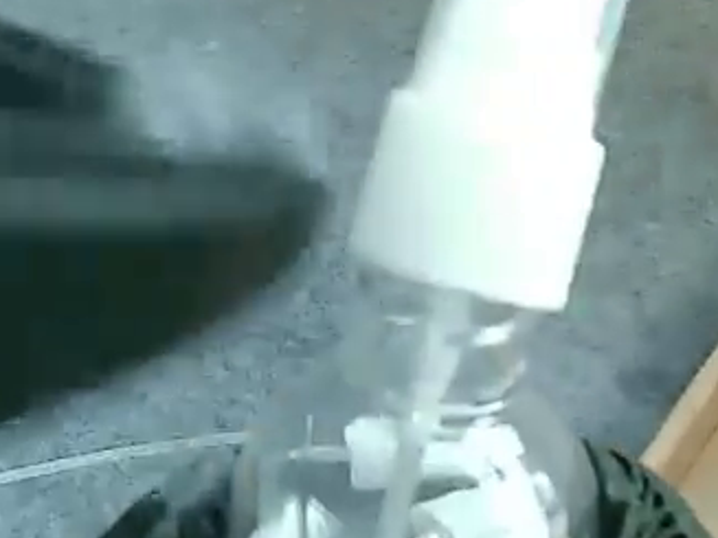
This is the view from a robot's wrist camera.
**Question:** How much farther off is the spot at pixel (251,128) than the spot at pixel (451,517)?
**Answer:** 28.7 cm.

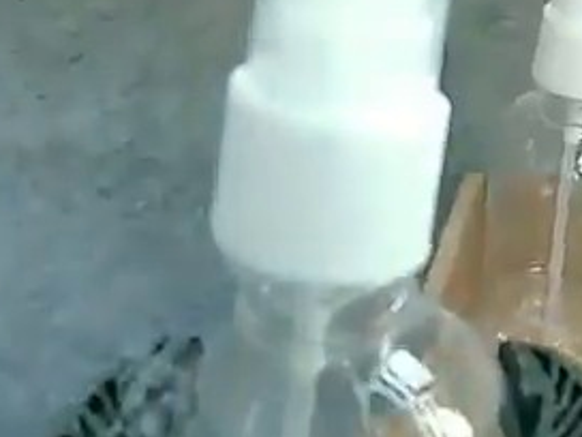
**Question:** How much farther off is the spot at pixel (50,166) than the spot at pixel (433,148)?
**Answer:** 27.8 cm.

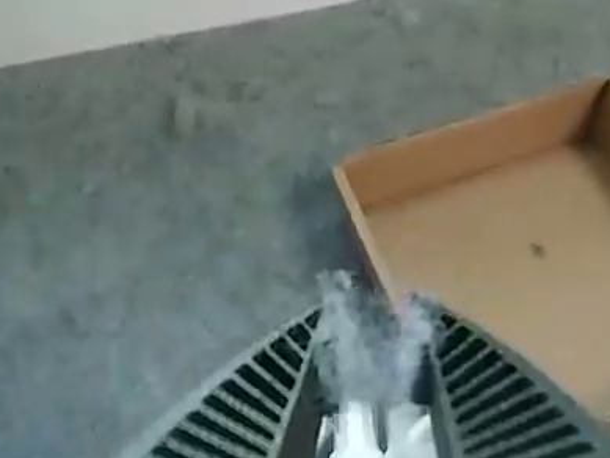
**Question:** How much farther off is the spot at pixel (273,33) than the box near (565,245)?
**Answer:** 11.9 cm.

